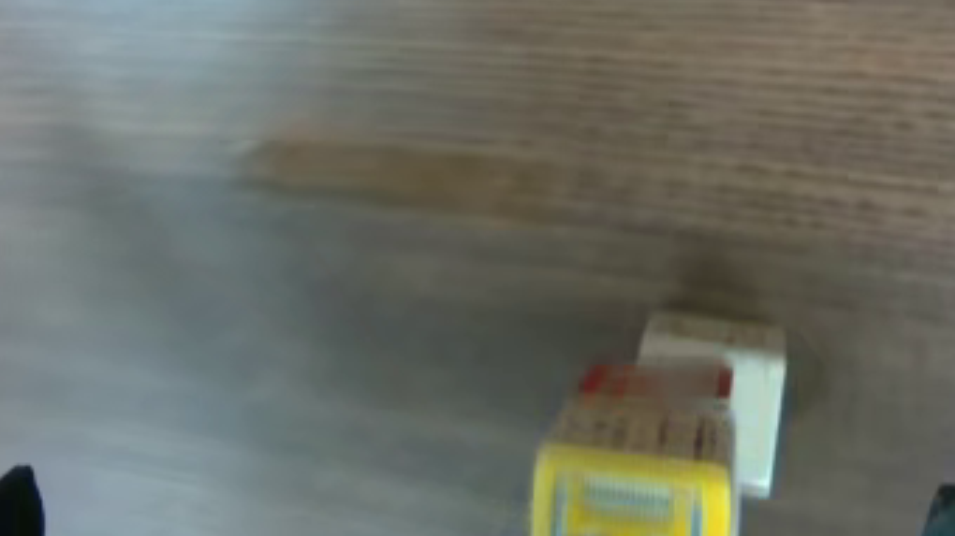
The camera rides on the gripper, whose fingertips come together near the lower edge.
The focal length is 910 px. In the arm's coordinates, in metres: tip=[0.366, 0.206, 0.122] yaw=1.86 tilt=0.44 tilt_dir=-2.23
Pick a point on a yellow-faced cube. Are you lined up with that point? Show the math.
Yellow-faced cube: at (636, 495)
Going straight down, the gripper lands at: (626, 300)
Error right in the image ≈ 0.012 m
Error up in the image ≈ -0.013 m
Image right, in the arm's axes = (cos(yaw), sin(yaw)) = (cos(1.86), sin(1.86)) = (-0.285, 0.958)
Image up, in the arm's axes = (-sin(yaw), cos(yaw)) = (-0.958, -0.285)
Move = error right × image right + error up × image up = 0.012 × (-0.285, 0.958) + (-0.013) × (-0.958, -0.285) = (0.009, 0.015) m
Goal = tip + move = (0.366, 0.206) + (0.009, 0.015) = (0.375, 0.221) m
Length of the move = √(0.009² + 0.015²) = 0.017 m
Lined up (within 0.02 m)? 0.017 < 0.02, so yes
